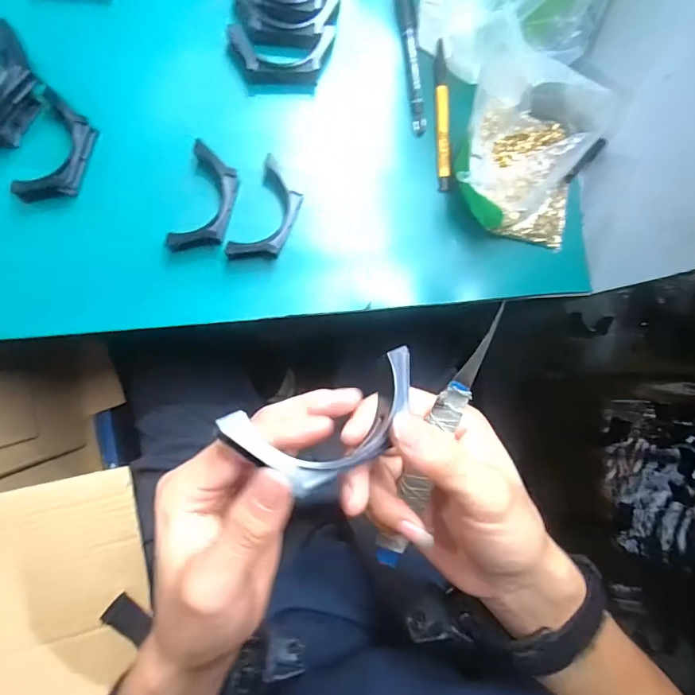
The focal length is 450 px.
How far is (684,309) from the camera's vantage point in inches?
39.23

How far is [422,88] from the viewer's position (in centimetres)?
40.6

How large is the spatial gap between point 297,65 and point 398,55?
0.097 metres

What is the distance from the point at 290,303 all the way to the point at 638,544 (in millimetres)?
996

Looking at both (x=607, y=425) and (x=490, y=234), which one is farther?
(x=607, y=425)

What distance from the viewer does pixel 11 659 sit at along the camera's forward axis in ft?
1.326

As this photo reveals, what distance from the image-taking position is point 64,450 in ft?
1.967

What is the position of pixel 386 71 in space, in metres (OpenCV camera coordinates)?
(0.035, -0.254, 0.410)

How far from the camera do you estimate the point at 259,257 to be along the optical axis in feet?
1.279

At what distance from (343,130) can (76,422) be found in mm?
526

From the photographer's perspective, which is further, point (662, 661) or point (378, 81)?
point (662, 661)

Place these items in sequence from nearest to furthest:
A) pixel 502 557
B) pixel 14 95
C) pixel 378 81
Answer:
pixel 502 557
pixel 14 95
pixel 378 81

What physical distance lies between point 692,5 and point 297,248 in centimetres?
32.2

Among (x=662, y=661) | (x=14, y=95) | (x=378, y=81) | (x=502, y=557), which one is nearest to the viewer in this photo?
(x=502, y=557)

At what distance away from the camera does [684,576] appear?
958 mm

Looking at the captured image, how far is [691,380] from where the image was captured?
3.685ft

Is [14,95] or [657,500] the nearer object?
[14,95]

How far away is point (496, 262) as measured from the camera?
0.412m

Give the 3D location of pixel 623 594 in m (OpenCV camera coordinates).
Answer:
(0.577, 0.517, 0.935)

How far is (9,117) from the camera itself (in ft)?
1.161

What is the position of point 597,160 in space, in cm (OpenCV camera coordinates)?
(22.4, -16.8, 40.0)

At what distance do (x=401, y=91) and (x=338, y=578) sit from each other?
0.445 metres

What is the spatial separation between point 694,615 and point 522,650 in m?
1.011
